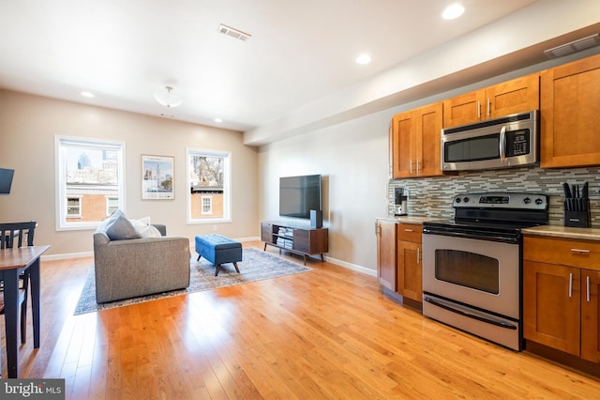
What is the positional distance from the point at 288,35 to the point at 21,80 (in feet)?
13.9

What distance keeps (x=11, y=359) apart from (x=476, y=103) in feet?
13.3

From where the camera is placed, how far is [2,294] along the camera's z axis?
1919 mm

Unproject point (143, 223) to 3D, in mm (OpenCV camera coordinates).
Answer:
(-2094, 308, 3695)

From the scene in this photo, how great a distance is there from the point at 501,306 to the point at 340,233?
280 cm

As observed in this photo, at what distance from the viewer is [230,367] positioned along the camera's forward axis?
76.0 inches

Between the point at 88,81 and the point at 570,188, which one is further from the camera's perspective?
the point at 88,81

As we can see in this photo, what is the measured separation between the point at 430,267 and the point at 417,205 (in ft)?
3.62

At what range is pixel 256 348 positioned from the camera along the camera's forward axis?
85.5 inches

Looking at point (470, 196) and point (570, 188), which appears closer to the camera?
point (570, 188)

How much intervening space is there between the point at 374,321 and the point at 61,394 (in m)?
2.35

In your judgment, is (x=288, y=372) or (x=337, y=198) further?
(x=337, y=198)

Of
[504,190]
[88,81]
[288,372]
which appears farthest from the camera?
[88,81]

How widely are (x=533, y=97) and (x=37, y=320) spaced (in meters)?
4.34

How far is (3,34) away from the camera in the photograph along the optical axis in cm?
290

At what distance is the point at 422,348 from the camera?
217cm

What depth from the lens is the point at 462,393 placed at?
1660mm

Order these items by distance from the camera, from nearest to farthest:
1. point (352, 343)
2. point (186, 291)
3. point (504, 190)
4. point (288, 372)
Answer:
point (288, 372) < point (352, 343) < point (504, 190) < point (186, 291)

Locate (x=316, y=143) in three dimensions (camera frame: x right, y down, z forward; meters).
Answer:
(0.32, -1.11, 5.39)

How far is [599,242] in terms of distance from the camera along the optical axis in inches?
69.6

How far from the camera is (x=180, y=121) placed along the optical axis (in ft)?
20.5

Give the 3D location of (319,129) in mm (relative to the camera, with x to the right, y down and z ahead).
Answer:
(371, -1368, 5324)

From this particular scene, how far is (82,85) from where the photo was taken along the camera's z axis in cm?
426
